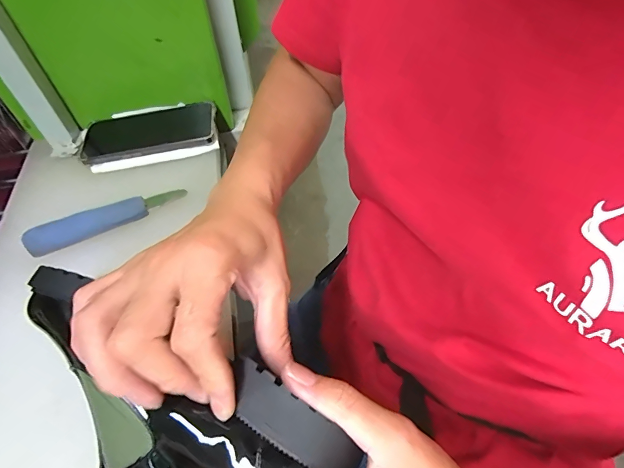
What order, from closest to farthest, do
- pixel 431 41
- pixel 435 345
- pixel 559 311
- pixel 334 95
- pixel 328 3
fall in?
1. pixel 559 311
2. pixel 431 41
3. pixel 435 345
4. pixel 328 3
5. pixel 334 95

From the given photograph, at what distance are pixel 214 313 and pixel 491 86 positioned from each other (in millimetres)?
182

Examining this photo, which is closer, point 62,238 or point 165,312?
point 165,312

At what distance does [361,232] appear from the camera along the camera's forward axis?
1.180 ft

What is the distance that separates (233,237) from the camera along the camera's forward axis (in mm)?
226

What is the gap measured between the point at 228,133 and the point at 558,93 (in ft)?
1.47

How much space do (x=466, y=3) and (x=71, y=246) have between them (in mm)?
388

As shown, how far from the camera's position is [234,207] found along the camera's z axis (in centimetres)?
26.5

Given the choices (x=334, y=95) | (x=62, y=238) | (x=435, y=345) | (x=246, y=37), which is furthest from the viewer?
(x=246, y=37)

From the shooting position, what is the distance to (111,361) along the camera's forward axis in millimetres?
195

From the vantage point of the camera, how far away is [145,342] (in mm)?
190

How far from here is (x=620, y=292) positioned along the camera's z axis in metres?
0.16

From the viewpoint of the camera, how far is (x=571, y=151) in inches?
6.52

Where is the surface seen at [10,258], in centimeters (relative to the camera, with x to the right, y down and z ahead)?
(-29.5, 2.4, 37.4)

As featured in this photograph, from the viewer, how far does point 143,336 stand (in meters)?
0.19

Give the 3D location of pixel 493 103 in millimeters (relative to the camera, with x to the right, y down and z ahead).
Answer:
(91, -66, 192)

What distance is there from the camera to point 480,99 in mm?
198

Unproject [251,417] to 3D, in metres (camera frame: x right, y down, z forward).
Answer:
(-0.034, 0.103, 0.213)

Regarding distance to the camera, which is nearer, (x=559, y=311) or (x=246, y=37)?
(x=559, y=311)

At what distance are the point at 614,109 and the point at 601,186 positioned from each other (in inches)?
1.20

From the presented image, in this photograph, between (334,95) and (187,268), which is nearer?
(187,268)

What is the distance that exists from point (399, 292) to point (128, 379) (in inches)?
7.60

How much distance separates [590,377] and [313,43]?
0.33 metres
